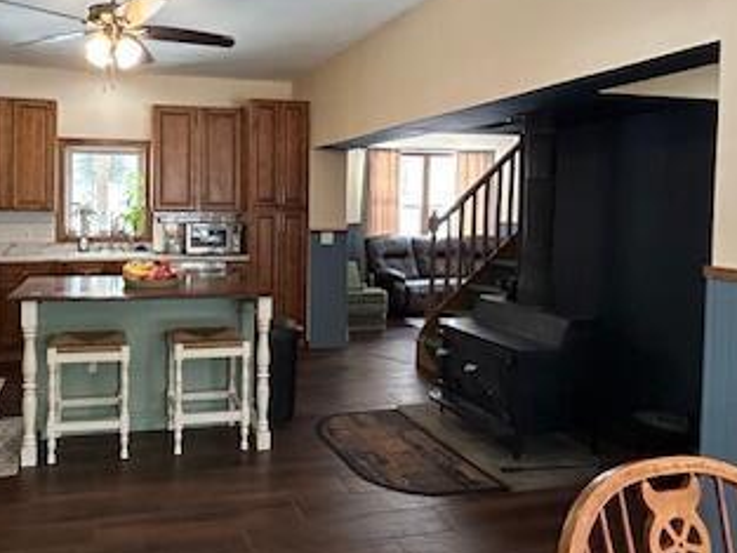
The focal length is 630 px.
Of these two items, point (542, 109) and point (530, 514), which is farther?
point (542, 109)

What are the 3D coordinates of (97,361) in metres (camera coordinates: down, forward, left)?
(0.48, 3.39, 1.55)

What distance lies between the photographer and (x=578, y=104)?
401 cm

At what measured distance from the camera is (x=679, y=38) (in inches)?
98.9

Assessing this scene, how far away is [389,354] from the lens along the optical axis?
6.52 meters

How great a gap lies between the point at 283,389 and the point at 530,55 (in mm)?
2461

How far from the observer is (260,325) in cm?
378

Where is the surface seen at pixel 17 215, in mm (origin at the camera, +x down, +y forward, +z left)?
(-617, 5790, 3570)

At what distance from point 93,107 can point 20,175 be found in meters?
1.03

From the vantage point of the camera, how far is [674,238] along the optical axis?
407 cm

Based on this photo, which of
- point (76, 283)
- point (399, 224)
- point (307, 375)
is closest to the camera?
point (76, 283)

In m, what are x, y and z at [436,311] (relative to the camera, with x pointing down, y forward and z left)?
(0.29, 5.97, -0.54)

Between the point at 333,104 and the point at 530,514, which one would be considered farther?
the point at 333,104

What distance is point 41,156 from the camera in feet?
18.4

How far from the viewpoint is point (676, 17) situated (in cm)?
251

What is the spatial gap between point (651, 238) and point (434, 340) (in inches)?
80.8

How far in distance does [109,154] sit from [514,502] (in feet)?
16.3

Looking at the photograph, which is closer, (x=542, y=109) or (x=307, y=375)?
(x=542, y=109)

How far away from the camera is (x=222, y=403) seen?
4.08m

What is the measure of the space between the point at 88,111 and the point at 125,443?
392 cm

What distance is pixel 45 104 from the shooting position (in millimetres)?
5589

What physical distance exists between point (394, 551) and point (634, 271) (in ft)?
8.03

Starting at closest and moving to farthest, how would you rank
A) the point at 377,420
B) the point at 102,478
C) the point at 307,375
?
1. the point at 102,478
2. the point at 377,420
3. the point at 307,375
